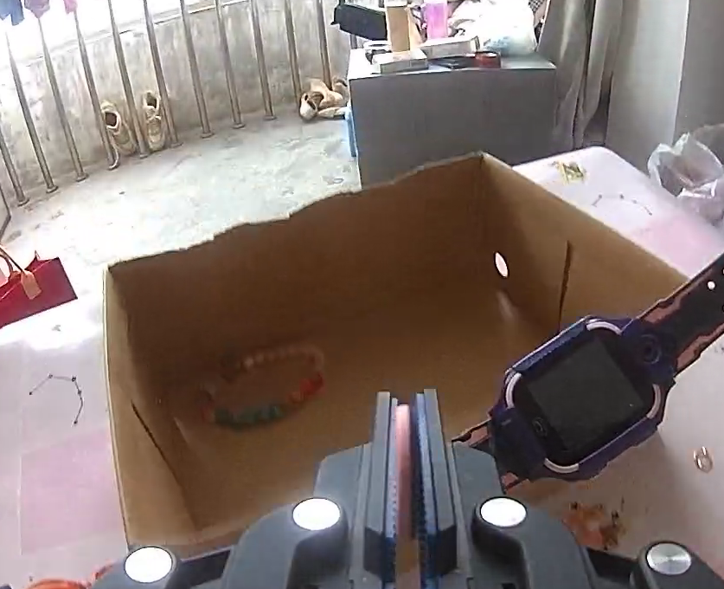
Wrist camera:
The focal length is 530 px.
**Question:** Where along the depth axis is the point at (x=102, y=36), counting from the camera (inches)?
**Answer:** Its depth is about 68.6 inches.

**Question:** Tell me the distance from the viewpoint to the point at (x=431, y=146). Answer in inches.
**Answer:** Approximately 54.3 inches.

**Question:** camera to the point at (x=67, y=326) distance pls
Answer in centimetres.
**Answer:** Maybe 44.8 centimetres.

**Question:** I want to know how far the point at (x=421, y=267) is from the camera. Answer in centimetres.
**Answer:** It's roughly 42.2 centimetres from the lens.

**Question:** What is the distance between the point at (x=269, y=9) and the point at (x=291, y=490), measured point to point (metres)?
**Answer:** I'd say 2.155 metres.

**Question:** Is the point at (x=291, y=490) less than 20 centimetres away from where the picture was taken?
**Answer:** no

